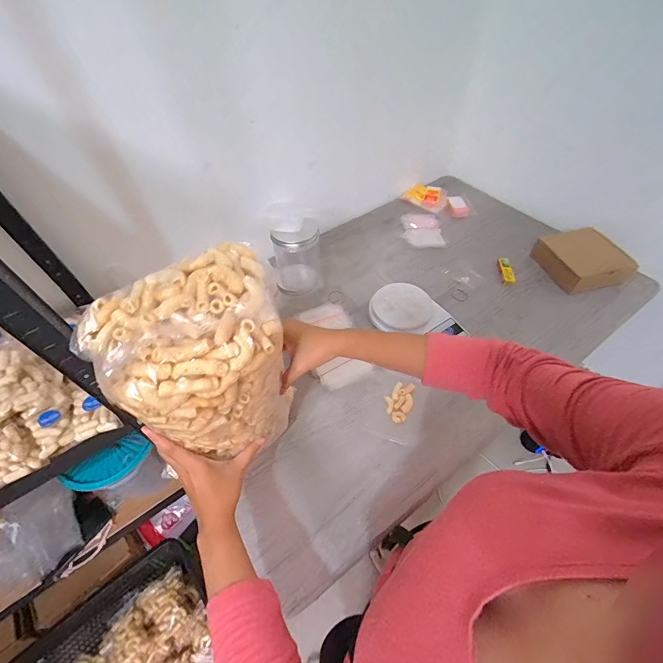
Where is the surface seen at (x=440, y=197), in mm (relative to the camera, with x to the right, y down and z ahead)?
(347, -426, 1077)

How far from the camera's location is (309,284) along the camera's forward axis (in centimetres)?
73.9

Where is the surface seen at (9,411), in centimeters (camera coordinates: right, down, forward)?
(-48.9, 12.1, 51.4)

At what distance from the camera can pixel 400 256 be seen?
981 mm

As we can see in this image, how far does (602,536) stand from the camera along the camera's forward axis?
0.658 ft

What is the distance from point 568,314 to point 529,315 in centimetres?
10.4

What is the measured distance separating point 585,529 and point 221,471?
0.37 m

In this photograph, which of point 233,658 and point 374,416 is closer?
point 233,658

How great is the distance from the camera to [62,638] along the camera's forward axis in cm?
98.6

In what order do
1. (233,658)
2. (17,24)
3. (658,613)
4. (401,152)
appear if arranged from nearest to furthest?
1. (658,613)
2. (233,658)
3. (17,24)
4. (401,152)

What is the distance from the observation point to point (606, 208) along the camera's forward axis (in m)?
0.81

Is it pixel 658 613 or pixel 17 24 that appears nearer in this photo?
pixel 658 613

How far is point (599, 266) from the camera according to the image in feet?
2.93

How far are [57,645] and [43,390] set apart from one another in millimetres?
980

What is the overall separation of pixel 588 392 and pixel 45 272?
0.86 m

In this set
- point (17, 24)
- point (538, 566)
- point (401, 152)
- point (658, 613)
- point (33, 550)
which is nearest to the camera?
point (658, 613)

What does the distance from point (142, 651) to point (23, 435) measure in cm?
75.9

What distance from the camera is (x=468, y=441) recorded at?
2.213 feet

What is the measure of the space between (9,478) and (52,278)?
361 mm

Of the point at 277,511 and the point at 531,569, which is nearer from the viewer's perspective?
the point at 531,569

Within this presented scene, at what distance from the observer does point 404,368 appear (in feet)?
1.43

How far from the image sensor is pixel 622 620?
0.17m

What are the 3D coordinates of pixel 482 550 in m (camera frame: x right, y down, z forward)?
(0.110, 0.160, 0.247)
